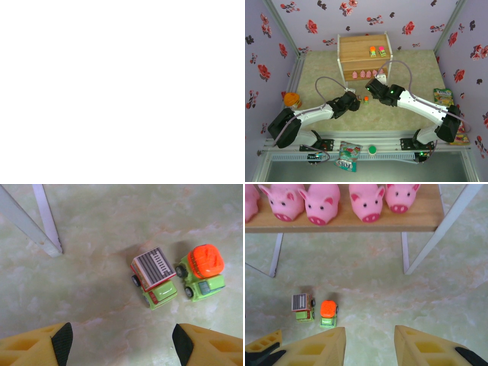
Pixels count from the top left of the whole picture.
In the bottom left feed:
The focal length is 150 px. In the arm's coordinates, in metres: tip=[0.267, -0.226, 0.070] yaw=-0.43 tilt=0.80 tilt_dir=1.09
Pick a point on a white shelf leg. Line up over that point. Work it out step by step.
White shelf leg: at (47, 222)
Where the gripper would land: (120, 320)
Error right in the image ≈ -0.085 m
Error up in the image ≈ 0.106 m
Image right, in the arm's axes = (cos(yaw), sin(yaw)) = (cos(-0.43), sin(-0.43)) = (0.909, -0.417)
Image up, in the arm's axes = (-sin(yaw), cos(yaw)) = (0.417, 0.909)
Move = error right * image right + error up * image up = -0.085 * (0.909, -0.417) + 0.106 * (0.417, 0.909) = (-0.033, 0.132) m
Goal = tip + move = (0.267, -0.226) + (-0.033, 0.132) = (0.234, -0.094) m
Distance to move = sqrt((-0.033)^2 + 0.132^2) = 0.136 m
Lined up to begin with (within 0.02 m)? 0.136 >= 0.02, so no
